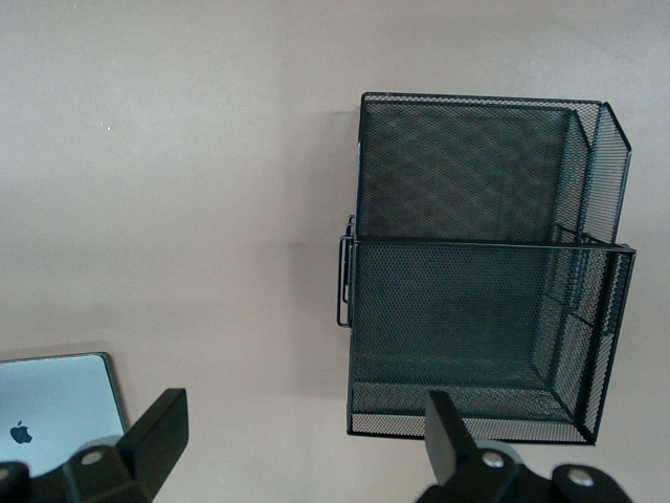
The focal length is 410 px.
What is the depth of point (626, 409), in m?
0.55
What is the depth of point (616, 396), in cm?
54.5
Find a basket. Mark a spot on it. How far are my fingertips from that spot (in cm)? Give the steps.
Where the fingertips would meet: pixel (310, 400), depth ≈ 16.4 cm
Basket: pixel (485, 272), depth ≈ 50.9 cm
Ahead = object depth − fingertip depth = 50.9 − 16.4 = 34.5 cm
Right of the fingertips ≈ 19.6 cm
Down from the fingertips ≈ -3.5 cm
Straight-line distance = √(ahead² + right² + down²) = √(34.5² + 19.6² + (-3.5)²) = 39.8 cm
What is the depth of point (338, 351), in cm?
54.7
